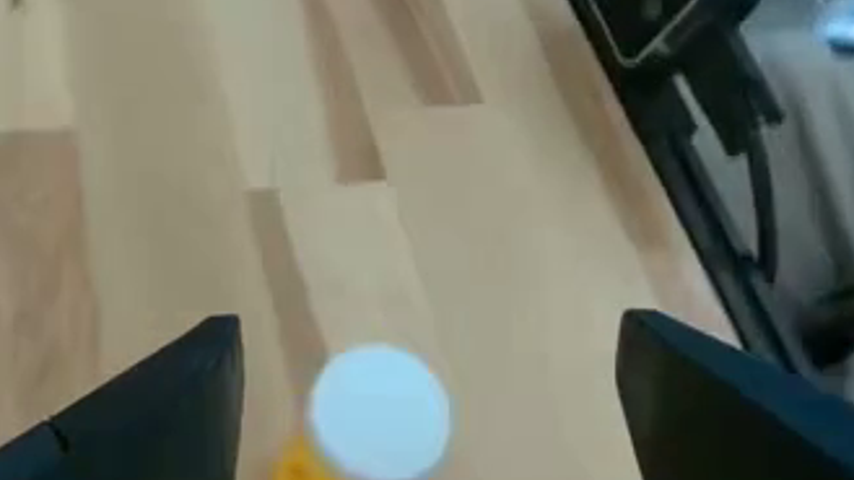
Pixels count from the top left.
| move to the small orange bottle @ (351, 437) in tool frame | 1.1 cm to the left, 3.4 cm down, 2.9 cm forward |
